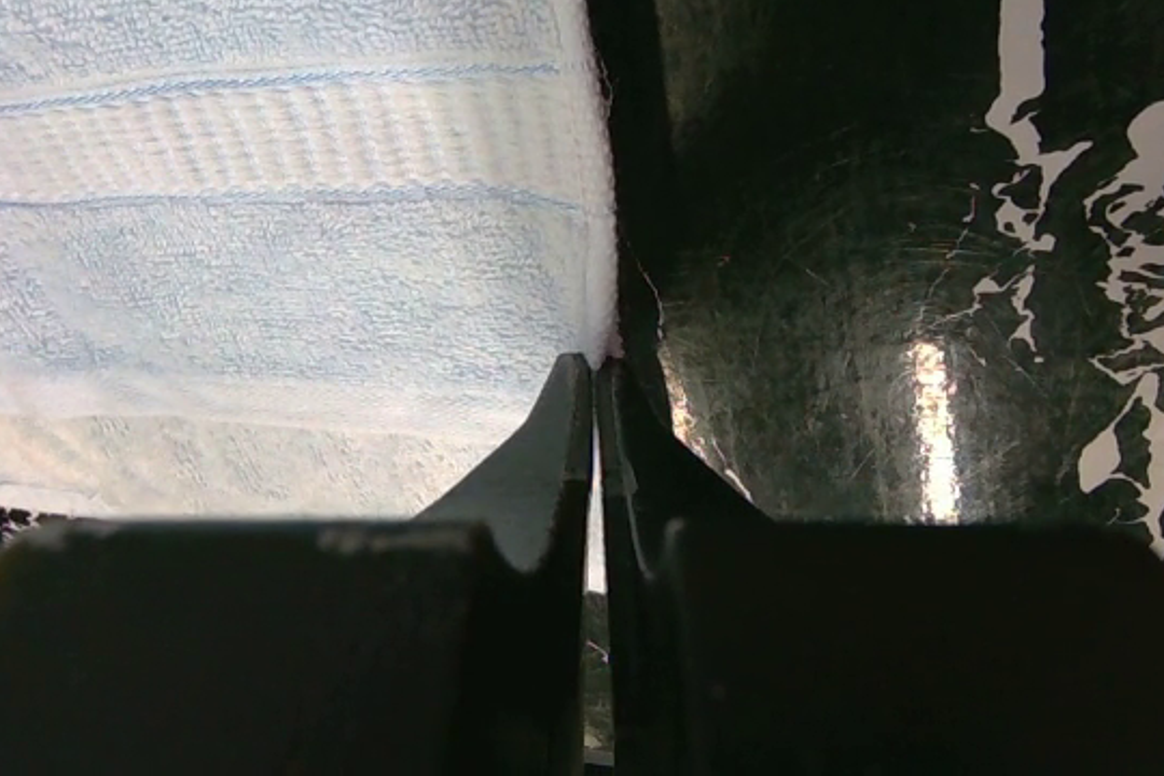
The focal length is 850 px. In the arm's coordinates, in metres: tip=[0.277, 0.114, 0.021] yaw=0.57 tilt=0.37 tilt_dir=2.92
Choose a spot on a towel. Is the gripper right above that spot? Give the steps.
Towel: pixel (259, 171)
Spot straight below the gripper: (615, 329)
Gap right in the image ≈ -0.070 m
Gap up in the image ≈ 0.026 m
Image right, in the arm's axes = (cos(yaw), sin(yaw)) = (cos(0.57), sin(0.57)) = (0.842, 0.540)
Image up, in the arm's axes = (-sin(yaw), cos(yaw)) = (-0.540, 0.842)
Move = gap right × image right + gap up × image up = -0.070 × (0.842, 0.540) + 0.026 × (-0.540, 0.842) = (-0.073, -0.016) m
Target = tip + move = (0.277, 0.114) + (-0.073, -0.016) = (0.204, 0.098) m
Length of the move = √((-0.073)² + (-0.016)²) = 0.075 m
Lined up (within 0.02 m)? 0.075 ≥ 0.02, so no
